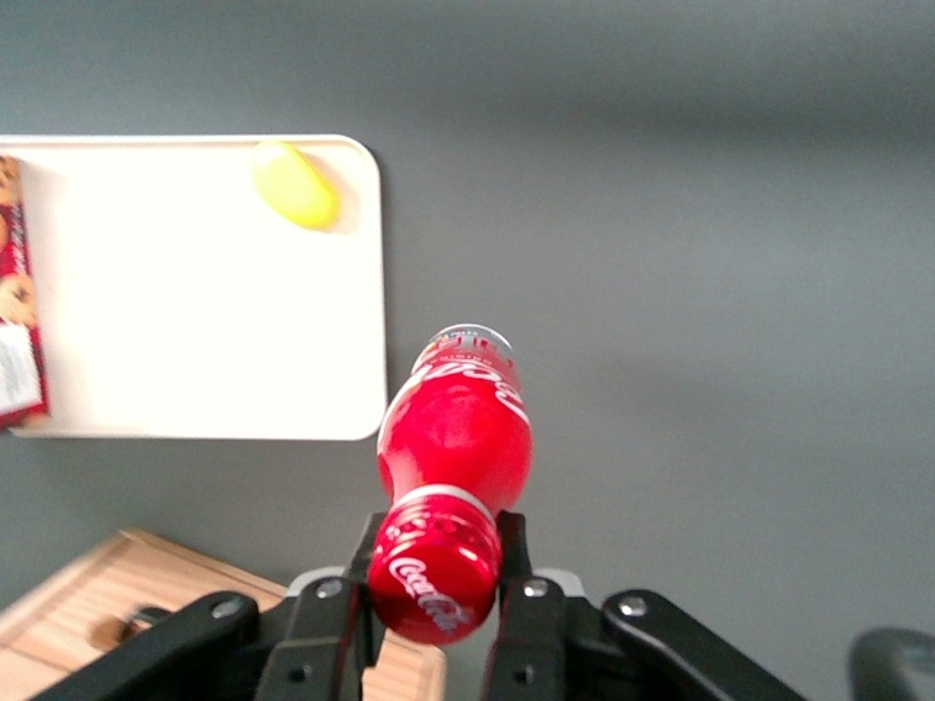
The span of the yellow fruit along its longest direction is 3.2 inches.
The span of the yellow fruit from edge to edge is 1.8 inches.
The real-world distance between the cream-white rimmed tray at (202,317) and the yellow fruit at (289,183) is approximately 6.2 inches.
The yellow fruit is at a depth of 17.3 inches.
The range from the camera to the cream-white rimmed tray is 19.8 inches.
